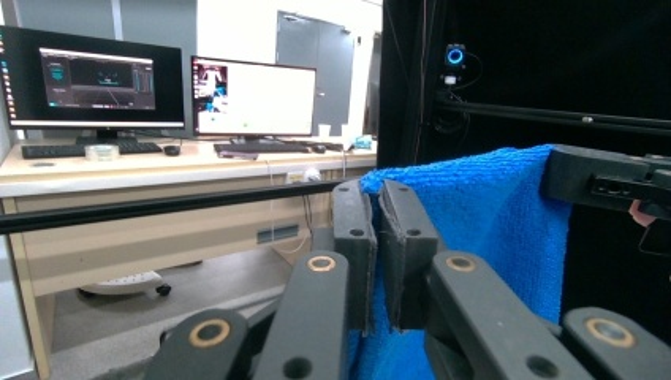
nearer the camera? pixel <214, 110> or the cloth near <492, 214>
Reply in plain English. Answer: That would be the cloth near <492, 214>.
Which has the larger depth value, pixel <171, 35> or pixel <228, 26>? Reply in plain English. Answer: The more distant is pixel <228, 26>.
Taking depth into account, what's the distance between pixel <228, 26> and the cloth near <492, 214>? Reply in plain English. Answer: It comes to 369.3 cm.
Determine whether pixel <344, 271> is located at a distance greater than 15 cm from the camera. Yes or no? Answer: No
